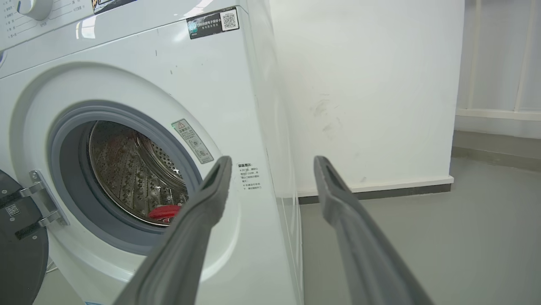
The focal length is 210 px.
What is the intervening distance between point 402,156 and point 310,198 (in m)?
0.45

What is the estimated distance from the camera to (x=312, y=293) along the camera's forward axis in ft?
2.07

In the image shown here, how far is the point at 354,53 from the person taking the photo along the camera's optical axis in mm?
796

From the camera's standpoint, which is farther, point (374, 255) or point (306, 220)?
point (306, 220)

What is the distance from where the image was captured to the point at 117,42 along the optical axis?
28.5 cm

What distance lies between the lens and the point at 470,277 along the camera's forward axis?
1.869 feet

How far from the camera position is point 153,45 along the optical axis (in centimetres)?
28.1

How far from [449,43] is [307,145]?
2.121 ft

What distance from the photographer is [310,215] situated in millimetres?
973

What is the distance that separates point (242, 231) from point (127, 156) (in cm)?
57.9

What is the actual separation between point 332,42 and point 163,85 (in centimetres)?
70.2

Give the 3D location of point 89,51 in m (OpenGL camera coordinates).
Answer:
(-0.264, 0.141, -0.295)

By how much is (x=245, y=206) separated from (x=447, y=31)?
3.092ft

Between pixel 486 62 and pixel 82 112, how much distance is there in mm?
1762

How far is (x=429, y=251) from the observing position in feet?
2.23

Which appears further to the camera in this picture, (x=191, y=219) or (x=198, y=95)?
(x=198, y=95)

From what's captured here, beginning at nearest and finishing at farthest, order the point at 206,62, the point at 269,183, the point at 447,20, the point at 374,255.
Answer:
the point at 374,255 < the point at 206,62 < the point at 269,183 < the point at 447,20

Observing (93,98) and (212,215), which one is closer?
(212,215)

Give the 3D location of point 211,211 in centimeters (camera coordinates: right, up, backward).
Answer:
(-2.3, -2.5, -8.4)

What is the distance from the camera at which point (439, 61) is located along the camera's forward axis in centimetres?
77.3

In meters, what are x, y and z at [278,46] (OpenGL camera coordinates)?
(0.032, 0.395, -0.808)

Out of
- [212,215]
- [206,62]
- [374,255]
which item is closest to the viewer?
[374,255]

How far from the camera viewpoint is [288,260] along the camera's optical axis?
0.40 meters
